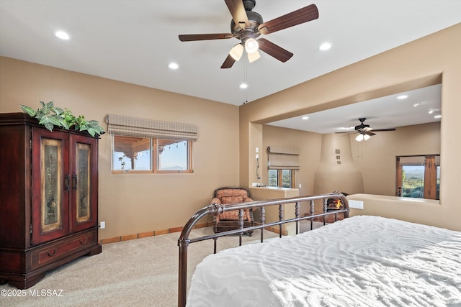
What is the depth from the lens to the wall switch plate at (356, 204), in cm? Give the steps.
Edge pixels: (348, 203), (363, 205)
True size across the line of sight ~ 22.0 cm
Size in pixels = sqrt((363 - 348)**2 + (205 - 203)**2) = 15 px
Focal length ~ 220 px
Distance from the camera = focal length * true size / size in pixels = 220 * 22.0 / 15 = 322.7 cm
